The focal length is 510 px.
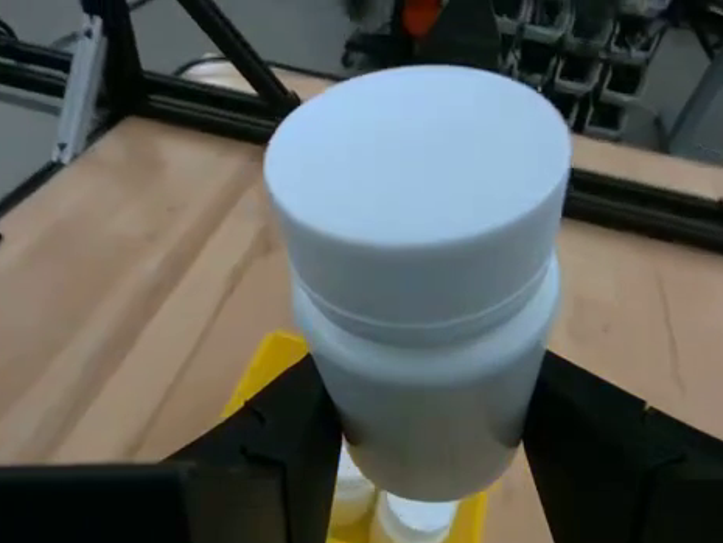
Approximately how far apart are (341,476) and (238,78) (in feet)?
1.792

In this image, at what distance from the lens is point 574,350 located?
409 mm

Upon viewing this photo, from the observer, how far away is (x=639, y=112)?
2423mm

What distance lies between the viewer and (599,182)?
0.543 meters

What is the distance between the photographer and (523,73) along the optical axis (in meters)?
1.974

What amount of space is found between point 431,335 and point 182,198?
0.482 metres

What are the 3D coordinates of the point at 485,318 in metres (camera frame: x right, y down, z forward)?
(0.015, 0.006, 0.062)

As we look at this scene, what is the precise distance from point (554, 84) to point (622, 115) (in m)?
0.324

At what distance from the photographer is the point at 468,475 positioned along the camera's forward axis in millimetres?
88

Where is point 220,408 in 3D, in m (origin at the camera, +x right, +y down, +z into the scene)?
(-0.097, 0.095, 0.350)

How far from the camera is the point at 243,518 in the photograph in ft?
0.164

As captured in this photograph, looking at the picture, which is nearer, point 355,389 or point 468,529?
point 355,389

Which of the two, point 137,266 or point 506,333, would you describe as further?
point 137,266

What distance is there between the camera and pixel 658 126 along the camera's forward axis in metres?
2.351

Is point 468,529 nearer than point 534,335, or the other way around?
point 534,335

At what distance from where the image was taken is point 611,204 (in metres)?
0.524

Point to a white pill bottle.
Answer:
(412, 260)

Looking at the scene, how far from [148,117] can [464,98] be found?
1.983 ft
